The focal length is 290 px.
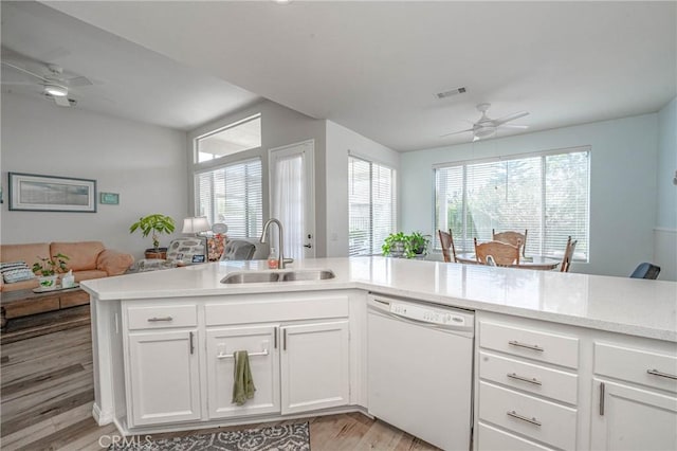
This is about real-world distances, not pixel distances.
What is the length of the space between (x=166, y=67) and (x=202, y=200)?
119 inches

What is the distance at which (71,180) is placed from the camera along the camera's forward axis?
490cm

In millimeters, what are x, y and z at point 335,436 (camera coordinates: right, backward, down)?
(-15, -1627, 1204)

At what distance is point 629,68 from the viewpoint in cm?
255

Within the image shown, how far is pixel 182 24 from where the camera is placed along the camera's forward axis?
1958 mm

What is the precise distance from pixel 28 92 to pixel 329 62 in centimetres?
510

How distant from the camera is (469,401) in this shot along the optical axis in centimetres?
136

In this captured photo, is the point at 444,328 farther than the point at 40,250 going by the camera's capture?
No

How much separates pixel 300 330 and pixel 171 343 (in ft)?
2.29

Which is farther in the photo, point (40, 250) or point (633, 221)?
point (40, 250)

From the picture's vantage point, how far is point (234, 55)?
2.34 m

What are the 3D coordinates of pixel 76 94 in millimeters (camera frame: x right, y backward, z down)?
(-4062, -4426, -2027)

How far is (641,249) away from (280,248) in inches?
186

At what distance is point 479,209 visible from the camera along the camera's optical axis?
198 inches

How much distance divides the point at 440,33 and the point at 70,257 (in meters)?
6.07

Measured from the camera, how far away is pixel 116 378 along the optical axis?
166 centimetres

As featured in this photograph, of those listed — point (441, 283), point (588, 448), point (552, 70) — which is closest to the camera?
point (588, 448)

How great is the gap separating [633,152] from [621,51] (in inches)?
89.0

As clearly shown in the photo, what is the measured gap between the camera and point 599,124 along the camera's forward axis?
13.1 ft

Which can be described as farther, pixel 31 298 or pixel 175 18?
pixel 31 298

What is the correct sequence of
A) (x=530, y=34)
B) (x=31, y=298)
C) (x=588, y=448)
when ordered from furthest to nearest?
1. (x=31, y=298)
2. (x=530, y=34)
3. (x=588, y=448)

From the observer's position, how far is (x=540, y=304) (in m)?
1.23

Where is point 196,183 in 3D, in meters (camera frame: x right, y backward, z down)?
(-3.06, -6.14, -0.90)
